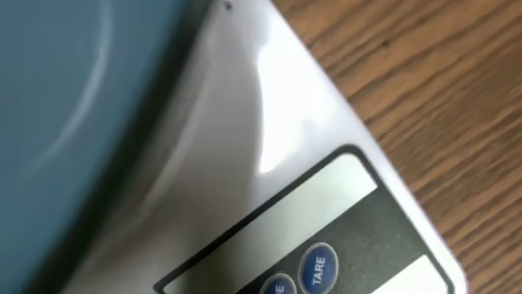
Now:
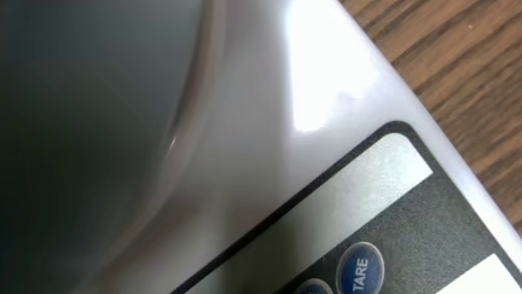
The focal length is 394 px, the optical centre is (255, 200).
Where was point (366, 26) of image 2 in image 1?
[327, 67]
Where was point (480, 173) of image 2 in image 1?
[414, 192]
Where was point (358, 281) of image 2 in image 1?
[316, 276]
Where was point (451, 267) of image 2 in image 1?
[391, 266]
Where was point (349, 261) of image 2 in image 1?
[309, 259]
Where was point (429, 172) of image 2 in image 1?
[374, 186]
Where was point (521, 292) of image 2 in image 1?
[445, 287]
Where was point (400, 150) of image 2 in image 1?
[351, 168]
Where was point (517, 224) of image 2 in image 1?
[444, 235]
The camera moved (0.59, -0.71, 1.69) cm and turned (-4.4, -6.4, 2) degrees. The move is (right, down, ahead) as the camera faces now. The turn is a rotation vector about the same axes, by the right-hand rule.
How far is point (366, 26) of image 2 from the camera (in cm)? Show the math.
Same point in image 1: (327, 67)
Lens distortion: small
Corrected for the turn = (327, 67) rotated by (4.4, 6.4, -2) degrees = (371, 25)
Parallax in x = 371 - 366 = 5 px, too small to triangulate
Estimated depth: about 10.7 cm
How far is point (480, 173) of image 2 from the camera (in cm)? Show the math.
Same point in image 1: (414, 192)
Lens distortion: small
Corrected for the turn = (414, 192) rotated by (4.4, 6.4, -2) degrees = (468, 154)
Parallax in y = 154 - 173 = -19 px
Pixels from centre = 154 - 200 = -46 px
Depth = (focal length * move down - pixels from centre * move ahead) / parallax = (394 * (-0.71) - (-46) * 1.69) / (-19) = (-279.74 - (-77.74)) / (-19) = -202 / (-19) = 10.6 cm
